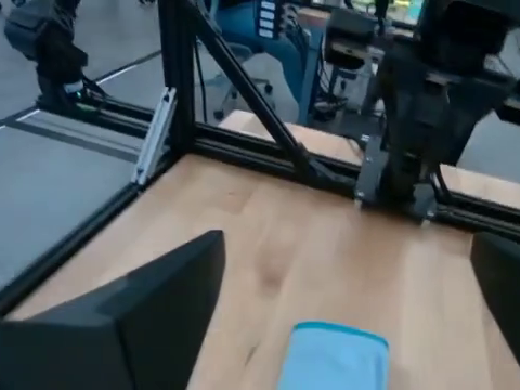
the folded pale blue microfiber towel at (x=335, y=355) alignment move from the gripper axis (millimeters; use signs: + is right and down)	13, 207
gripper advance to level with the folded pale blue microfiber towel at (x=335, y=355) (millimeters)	165
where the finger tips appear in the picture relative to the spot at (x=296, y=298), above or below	above
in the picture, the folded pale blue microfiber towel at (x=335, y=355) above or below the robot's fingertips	below
